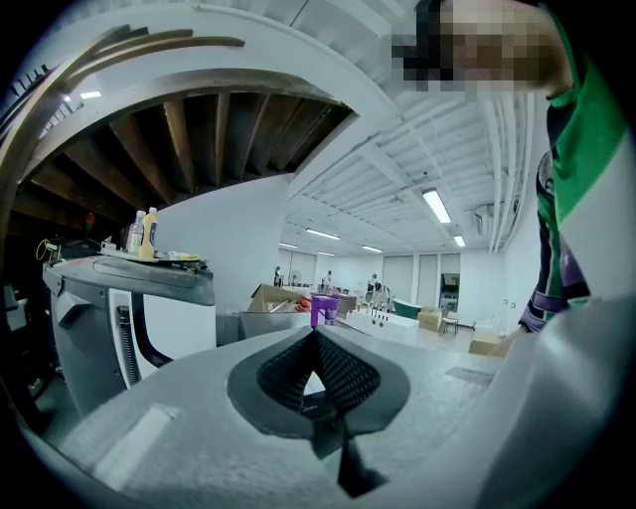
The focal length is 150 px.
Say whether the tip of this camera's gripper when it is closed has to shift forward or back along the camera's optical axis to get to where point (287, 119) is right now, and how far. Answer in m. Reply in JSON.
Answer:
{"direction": "forward", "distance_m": 0.820}

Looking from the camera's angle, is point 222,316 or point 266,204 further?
point 266,204

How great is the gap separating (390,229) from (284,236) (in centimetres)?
307.5

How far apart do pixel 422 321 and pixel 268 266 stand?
173.86 inches

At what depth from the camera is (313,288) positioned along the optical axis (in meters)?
5.399

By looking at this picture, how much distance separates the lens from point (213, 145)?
2.705 ft

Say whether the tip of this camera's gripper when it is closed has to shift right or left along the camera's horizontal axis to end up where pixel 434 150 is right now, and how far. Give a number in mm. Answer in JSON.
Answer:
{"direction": "right", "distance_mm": 1376}

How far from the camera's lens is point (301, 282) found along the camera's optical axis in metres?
5.269

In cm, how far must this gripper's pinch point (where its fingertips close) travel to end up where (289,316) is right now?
90.1

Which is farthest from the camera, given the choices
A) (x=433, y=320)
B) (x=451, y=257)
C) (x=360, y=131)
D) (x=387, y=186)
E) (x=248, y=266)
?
(x=451, y=257)

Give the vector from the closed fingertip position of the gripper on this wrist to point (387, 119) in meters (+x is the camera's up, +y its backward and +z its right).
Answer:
(1.124, -0.799, 0.575)

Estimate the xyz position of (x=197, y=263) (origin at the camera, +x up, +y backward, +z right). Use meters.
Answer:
(-0.061, -0.638, -0.588)

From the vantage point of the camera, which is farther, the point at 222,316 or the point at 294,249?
the point at 294,249

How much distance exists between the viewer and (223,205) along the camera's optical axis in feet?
4.969

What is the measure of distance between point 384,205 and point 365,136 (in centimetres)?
180.9

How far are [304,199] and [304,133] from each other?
1.672 m

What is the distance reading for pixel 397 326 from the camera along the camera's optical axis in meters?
2.343

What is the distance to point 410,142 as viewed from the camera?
1.289 m

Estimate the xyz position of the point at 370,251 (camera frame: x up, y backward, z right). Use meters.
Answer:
(0.032, -5.178, 1.974)

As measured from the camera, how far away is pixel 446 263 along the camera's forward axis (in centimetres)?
428.6

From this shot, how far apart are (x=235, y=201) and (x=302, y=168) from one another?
3.046ft

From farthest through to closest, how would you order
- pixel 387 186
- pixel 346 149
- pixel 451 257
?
1. pixel 451 257
2. pixel 387 186
3. pixel 346 149

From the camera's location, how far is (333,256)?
5871 mm

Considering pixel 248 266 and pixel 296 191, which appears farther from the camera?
pixel 296 191

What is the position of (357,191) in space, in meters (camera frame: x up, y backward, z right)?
(1.067, -2.482, 0.744)

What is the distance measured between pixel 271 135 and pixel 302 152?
2.117ft

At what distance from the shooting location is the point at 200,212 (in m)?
1.373
